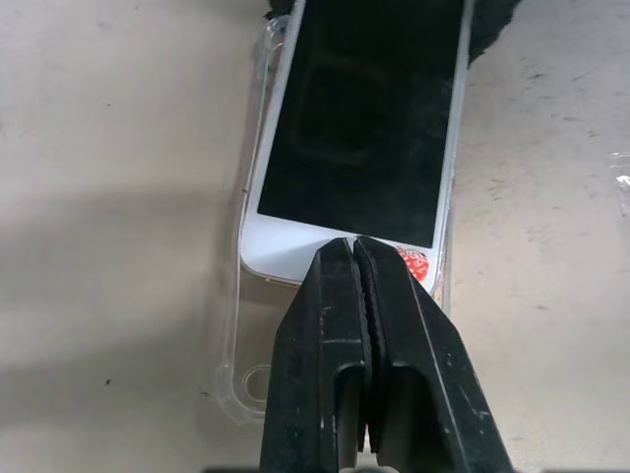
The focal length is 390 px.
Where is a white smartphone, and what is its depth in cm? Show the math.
Pixel: (355, 160)
Endpoints: (264, 126), (454, 151)
Size in the image = √((454 - 264)² + (151 - 126)²) = 192 px
Physical size ≈ 5.6 cm
Distance from the camera = focal length · physical size / size in the image = 390 · 5.6 / 192 = 11.4 cm
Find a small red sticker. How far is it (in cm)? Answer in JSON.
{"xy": [416, 261], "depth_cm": 10.5}
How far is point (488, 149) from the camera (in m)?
0.124
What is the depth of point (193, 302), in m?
0.103
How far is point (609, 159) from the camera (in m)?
0.128
